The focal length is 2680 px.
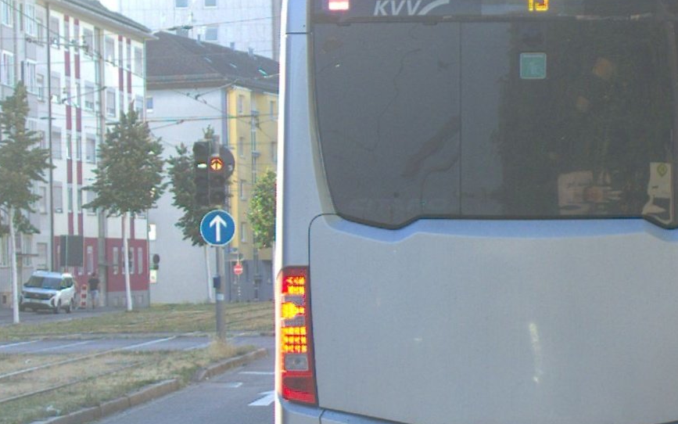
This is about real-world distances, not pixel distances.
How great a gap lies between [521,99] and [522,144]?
217 millimetres

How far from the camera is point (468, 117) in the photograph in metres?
12.9

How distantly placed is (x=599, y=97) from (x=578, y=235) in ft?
2.18

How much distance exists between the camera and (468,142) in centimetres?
1294

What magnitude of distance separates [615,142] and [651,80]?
1.13 ft

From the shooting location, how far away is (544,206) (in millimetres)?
12904

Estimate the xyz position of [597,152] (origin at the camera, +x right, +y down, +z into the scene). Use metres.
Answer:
(1.24, -0.28, 12.89)

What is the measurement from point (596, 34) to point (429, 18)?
80 centimetres

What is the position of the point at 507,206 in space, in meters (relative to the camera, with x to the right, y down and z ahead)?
(0.81, -0.02, 12.92)

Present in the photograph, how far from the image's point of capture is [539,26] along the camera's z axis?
13.0m

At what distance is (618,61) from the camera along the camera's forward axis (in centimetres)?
1295

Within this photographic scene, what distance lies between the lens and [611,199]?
12.9 m

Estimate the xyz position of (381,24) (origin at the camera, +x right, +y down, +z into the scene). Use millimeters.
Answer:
(202, -895, 12952)

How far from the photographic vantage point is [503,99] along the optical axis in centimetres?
1294

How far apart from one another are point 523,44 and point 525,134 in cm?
44

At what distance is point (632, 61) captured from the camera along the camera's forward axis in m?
12.9

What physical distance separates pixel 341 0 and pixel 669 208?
6.12 ft

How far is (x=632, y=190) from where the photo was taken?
1292 cm
